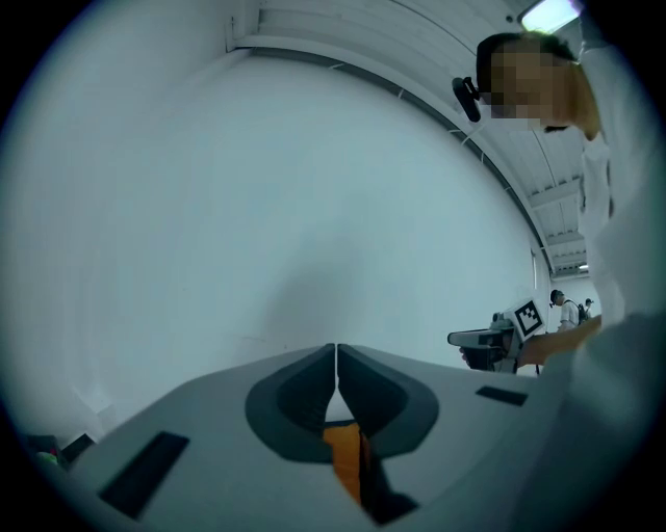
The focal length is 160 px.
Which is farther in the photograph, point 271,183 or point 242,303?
point 271,183

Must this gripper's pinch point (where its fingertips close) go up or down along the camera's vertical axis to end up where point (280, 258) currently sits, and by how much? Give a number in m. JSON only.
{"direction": "up", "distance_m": 0.078}

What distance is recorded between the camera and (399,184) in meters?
0.63

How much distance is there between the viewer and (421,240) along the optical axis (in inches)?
24.53

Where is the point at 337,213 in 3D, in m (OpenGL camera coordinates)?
(0.016, 0.183, -0.527)

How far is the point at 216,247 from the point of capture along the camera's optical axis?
0.40m

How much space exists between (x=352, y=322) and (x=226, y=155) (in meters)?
0.74

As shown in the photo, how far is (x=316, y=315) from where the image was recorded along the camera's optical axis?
46.5cm

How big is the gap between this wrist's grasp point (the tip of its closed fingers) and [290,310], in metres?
0.37

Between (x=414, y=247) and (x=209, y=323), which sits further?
(x=414, y=247)

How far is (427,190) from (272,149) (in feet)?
2.42

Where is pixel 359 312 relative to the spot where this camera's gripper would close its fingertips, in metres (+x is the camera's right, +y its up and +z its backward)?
(0.080, -0.099, -0.393)

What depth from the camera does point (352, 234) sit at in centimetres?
53.2

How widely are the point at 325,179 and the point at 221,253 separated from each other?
0.43 meters

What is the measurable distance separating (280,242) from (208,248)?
8.66 inches

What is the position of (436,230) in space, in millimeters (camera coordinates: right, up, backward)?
(494, 173, -661)

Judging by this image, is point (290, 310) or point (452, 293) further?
point (452, 293)

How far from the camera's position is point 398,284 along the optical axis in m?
0.56

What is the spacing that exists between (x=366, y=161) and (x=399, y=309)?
24.63 inches

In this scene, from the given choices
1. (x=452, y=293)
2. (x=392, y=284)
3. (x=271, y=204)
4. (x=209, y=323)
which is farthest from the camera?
(x=452, y=293)

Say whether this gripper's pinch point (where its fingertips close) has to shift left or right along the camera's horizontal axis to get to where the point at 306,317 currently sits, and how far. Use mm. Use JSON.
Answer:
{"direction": "left", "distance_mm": 88}

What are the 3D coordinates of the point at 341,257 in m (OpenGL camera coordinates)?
(0.029, 0.030, -0.511)

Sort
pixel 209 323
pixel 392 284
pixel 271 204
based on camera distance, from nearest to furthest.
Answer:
pixel 209 323 < pixel 271 204 < pixel 392 284

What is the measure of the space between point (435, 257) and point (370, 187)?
41.7 cm

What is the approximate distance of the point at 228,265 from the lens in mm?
408

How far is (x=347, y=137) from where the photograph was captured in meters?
0.59

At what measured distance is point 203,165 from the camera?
0.40 metres
